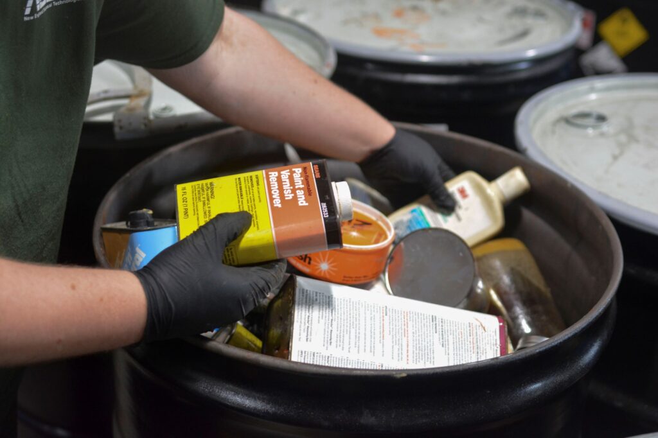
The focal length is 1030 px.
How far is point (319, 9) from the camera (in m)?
1.759
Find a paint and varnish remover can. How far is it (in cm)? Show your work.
Location: (272, 209)
Opposite edges: (177, 210), (351, 211)
Size in the image = sqrt((351 - 177)^2 + (211 - 210)^2) = 174 px
True size: about 16.1 cm
Depth = focal length * true size / size in the image = 1030 * 16.1 / 174 = 95.3 cm
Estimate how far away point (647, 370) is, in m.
1.143
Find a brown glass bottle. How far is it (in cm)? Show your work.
Location: (518, 291)
Opposite edges: (491, 240), (544, 340)
Size in the image = sqrt((544 - 491)^2 + (340 - 240)^2) = 113 px
True size: about 12.7 cm
Depth = focal length * true size / size in the image = 1030 * 12.7 / 113 = 115.8 cm
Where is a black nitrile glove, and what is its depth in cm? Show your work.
Location: (203, 281)
Opposite edges: (146, 317), (284, 261)
Size in the image = sqrt((284 - 146)^2 + (317 - 261)^2) = 149 px
True size: about 13.4 cm
Depth = focal length * true size / size in the image = 1030 * 13.4 / 149 = 92.6 cm
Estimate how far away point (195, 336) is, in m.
0.925
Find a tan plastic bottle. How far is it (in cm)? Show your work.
Location: (469, 207)
Opposite edges: (395, 228), (529, 187)
Size in the image = sqrt((529 - 395)^2 + (228 - 187)^2) = 140 px
True size: about 16.6 cm
Depth = focal length * true size / size in the image = 1030 * 16.6 / 140 = 122.1 cm
